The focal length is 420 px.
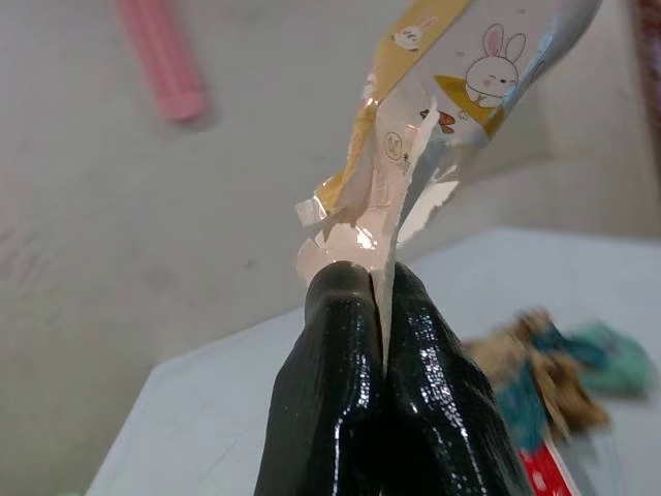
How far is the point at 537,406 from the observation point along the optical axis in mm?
288

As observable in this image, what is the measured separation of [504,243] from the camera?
0.836 meters

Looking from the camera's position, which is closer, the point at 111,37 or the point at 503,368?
the point at 503,368

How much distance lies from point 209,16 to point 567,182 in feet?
2.930

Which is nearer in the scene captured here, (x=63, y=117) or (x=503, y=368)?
(x=503, y=368)

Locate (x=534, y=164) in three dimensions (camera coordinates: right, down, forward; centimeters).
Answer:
(47.2, -19.5, 98.2)

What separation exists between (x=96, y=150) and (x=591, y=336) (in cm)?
88.9

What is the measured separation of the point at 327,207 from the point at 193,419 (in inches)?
18.94

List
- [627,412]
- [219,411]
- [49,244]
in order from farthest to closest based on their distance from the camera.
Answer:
[49,244], [219,411], [627,412]

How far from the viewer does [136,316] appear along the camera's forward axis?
845 mm

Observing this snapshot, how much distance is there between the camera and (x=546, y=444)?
26.5 cm

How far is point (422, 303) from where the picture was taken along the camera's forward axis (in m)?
0.072

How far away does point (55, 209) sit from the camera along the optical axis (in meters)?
0.823

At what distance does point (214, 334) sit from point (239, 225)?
23.3 centimetres

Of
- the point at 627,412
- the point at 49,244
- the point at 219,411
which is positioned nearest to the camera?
the point at 627,412

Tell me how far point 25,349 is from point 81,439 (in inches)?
8.28

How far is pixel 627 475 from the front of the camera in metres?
0.255

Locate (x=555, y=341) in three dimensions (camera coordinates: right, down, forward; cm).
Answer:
(16.9, 7.2, 31.9)

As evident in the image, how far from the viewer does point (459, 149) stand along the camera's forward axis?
11.7 centimetres

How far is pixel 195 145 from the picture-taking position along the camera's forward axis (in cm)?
85.7

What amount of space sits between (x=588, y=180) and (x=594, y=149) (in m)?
0.076

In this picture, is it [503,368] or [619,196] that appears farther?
[619,196]

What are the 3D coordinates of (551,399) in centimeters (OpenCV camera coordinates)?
(15.3, 10.7, 29.4)
